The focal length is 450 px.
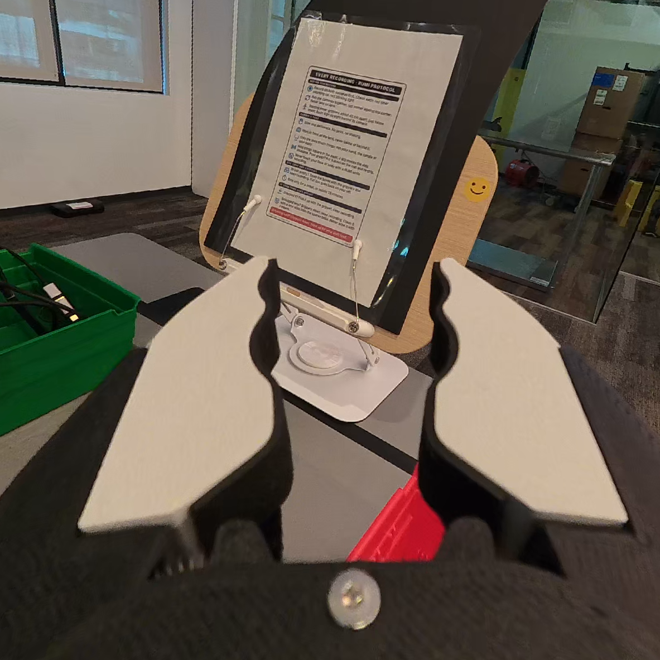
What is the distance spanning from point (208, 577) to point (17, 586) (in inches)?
0.97

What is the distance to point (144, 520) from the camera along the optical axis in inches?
2.64

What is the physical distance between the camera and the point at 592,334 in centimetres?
244.6

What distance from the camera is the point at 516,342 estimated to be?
92 mm

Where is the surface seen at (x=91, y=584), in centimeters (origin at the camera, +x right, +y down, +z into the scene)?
(-2.9, 3.0, 6.1)

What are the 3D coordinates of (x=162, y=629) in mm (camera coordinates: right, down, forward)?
(-17, 31, 53)

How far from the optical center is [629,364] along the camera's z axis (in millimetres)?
2201

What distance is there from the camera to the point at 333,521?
0.437 m

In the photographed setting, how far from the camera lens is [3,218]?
2733mm

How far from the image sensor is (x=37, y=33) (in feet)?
8.273

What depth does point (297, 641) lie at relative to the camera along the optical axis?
0.167 ft

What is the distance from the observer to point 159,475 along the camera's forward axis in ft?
0.237

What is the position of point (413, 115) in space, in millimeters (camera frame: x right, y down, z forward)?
(87, -221, 432)
